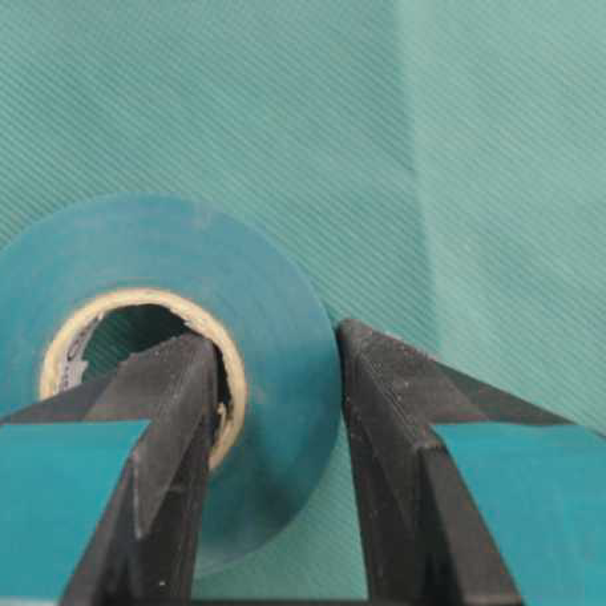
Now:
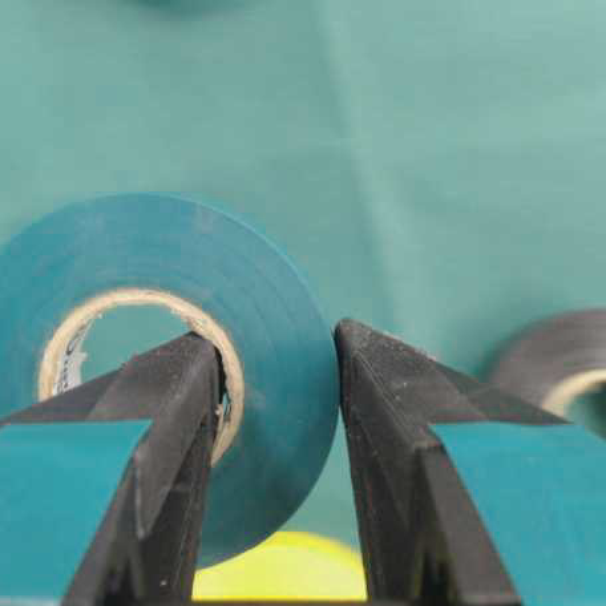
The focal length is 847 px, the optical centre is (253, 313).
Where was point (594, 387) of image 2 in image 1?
out of view
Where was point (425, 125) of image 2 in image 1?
[531, 144]
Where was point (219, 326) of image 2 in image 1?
moved
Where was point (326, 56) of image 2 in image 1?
[382, 26]
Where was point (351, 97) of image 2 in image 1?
[418, 94]
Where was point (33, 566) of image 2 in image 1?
on the gripper
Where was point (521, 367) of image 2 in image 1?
out of view
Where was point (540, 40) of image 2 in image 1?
out of view
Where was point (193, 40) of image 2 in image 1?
out of view
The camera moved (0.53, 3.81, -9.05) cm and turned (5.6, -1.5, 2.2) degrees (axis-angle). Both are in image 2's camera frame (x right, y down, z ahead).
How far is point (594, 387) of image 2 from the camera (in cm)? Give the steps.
Same point in image 1: out of view, so can't triangulate
Estimated depth ≈ 25.0 cm
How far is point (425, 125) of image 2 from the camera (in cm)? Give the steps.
Same point in image 1: (531, 144)
Lens distortion: small
Corrected for the turn = (531, 144) rotated by (-5.6, 1.5, -2.2) degrees = (546, 217)
Shift in x = 546 − 425 = 121 px
Pixels from centre = 546 − 253 = 293 px
Depth = (focal length × move right − pixels from centre × move ahead) ÷ shift = (847 × 0.53 − 293 × (-9.05)) ÷ 121 = (448.91 − (-2651.65)) ÷ 121 = 3100.56 ÷ 121 = 25.6 cm
